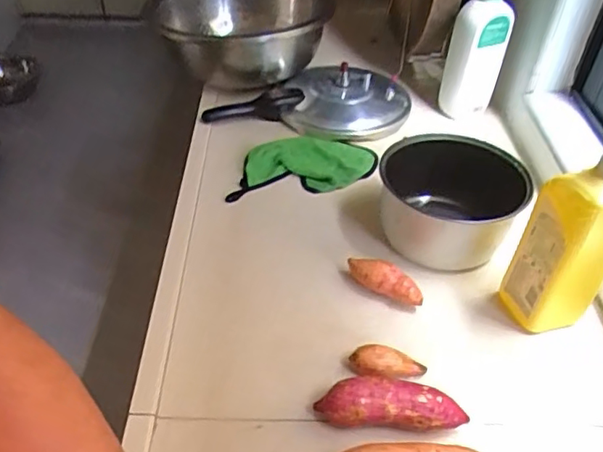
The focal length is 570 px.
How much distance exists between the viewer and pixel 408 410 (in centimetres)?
58.6

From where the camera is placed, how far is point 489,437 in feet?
2.026

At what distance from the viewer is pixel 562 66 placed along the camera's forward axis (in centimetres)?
109.6

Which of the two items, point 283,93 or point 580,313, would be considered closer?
point 580,313

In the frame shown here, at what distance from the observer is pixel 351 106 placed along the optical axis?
3.561 feet

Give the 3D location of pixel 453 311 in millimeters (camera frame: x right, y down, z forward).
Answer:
(203, 115, 758)

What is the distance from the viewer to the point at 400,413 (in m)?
0.585

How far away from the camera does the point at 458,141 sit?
880 millimetres

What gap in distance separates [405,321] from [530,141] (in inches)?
20.12

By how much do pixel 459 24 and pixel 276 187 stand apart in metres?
0.443

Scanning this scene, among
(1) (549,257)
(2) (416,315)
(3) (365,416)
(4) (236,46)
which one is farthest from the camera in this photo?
(4) (236,46)

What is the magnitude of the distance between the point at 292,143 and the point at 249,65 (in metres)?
0.198

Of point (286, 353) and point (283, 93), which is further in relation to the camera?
point (283, 93)

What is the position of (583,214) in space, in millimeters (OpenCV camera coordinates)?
(296, -11, 608)

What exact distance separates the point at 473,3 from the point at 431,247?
0.483 meters

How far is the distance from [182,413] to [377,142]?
0.617 metres

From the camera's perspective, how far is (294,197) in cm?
94.8

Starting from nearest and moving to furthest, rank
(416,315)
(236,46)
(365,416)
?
(365,416) < (416,315) < (236,46)

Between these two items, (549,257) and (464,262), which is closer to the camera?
(549,257)

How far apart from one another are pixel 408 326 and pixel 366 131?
0.438m

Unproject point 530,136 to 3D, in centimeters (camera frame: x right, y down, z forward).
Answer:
(41.5, -16.0, 106.2)

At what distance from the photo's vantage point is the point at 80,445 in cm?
35.8

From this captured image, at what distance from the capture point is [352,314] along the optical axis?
746 mm
